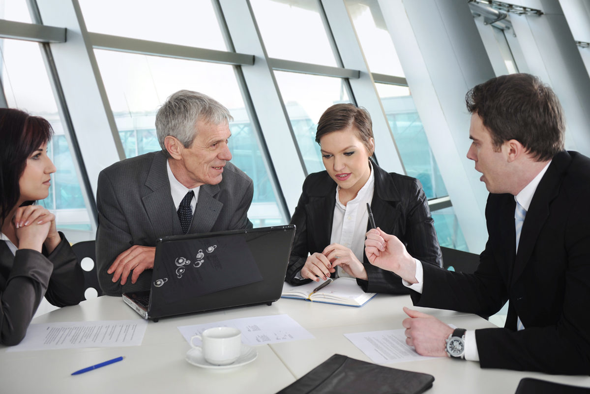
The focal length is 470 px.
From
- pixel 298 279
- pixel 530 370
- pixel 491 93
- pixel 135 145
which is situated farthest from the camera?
pixel 135 145

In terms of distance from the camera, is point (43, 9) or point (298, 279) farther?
point (43, 9)

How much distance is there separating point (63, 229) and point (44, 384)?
93.3 inches

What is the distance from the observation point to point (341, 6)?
17.9 ft

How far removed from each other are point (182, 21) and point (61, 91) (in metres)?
1.39

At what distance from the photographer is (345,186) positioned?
2.30 meters

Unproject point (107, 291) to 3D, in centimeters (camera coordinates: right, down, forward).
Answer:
(-76, 39, 192)

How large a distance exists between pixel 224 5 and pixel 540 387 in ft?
14.1

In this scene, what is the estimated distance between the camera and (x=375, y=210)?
7.25ft

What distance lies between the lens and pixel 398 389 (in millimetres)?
1047

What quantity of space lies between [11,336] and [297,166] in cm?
358

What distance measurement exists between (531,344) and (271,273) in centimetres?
82

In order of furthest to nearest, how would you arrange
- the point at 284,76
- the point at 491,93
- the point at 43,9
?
the point at 284,76
the point at 43,9
the point at 491,93

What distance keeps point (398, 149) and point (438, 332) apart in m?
4.77

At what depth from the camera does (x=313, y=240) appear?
2.38 m

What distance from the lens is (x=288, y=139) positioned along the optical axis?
4.64 meters

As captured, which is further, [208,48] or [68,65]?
[208,48]

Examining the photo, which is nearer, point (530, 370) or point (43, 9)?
point (530, 370)

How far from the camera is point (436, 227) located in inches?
239

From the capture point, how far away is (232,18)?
14.7 feet

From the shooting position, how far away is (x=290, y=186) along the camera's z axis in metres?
4.81

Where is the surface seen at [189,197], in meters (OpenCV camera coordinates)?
(-0.51, 0.00, 2.25)

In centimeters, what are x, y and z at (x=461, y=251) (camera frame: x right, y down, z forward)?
(73, 24, 206)
